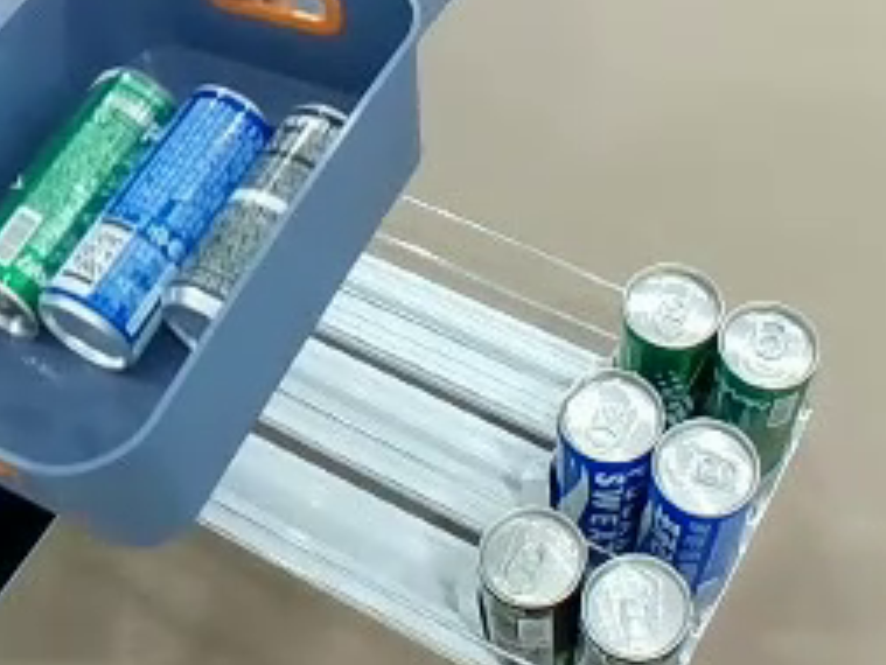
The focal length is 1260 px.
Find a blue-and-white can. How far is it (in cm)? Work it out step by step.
Position in the image: (702, 460)
Endpoints: (649, 491), (747, 520)
Span in pixels = √((747 - 649)² + (520 - 491)²) = 102 px
Actual span ≈ 4.9 cm
Distance = focal length × actual span / span in pixels = 1260 × 4.9 / 102 = 60.5 cm
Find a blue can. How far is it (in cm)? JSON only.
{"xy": [103, 299], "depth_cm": 54.9}
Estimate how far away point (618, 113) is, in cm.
86.1
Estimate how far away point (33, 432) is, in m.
0.570
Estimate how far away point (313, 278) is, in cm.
56.0
